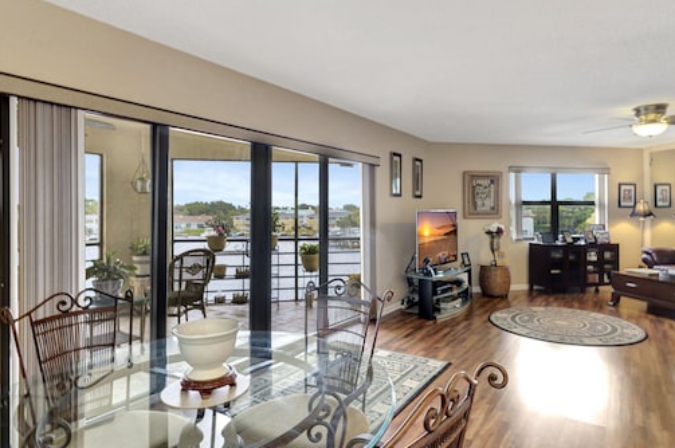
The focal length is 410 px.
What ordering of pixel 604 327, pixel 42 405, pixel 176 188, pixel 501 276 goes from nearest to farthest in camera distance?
pixel 42 405 → pixel 176 188 → pixel 604 327 → pixel 501 276

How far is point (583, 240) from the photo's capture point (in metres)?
6.59

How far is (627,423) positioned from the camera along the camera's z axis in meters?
2.55

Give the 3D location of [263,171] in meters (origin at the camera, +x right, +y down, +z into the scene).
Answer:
(-0.64, -0.47, 3.68)

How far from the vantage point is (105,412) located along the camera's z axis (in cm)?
180

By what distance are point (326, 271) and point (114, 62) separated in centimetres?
279

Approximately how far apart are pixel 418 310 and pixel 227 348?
4.06 metres

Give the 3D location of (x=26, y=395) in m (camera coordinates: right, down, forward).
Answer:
(-1.34, 0.74, 1.90)

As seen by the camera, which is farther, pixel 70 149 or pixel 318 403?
pixel 70 149

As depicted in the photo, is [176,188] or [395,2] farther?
[176,188]

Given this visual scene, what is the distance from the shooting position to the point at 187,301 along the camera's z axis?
10.6 ft

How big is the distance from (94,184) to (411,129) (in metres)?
3.97

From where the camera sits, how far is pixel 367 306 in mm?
2406

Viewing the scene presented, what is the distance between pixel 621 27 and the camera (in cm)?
233

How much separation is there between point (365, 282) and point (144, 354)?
3.06 m

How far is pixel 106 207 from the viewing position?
2714 millimetres

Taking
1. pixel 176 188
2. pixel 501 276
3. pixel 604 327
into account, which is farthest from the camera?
pixel 501 276

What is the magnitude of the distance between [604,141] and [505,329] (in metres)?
3.78

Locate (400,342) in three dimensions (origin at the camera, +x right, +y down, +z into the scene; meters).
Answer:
(0.65, 1.21, 4.24)

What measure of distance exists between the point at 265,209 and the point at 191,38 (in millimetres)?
1537

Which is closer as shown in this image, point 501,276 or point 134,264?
point 134,264

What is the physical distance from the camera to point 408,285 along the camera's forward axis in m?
5.87

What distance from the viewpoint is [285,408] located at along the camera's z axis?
1.79m
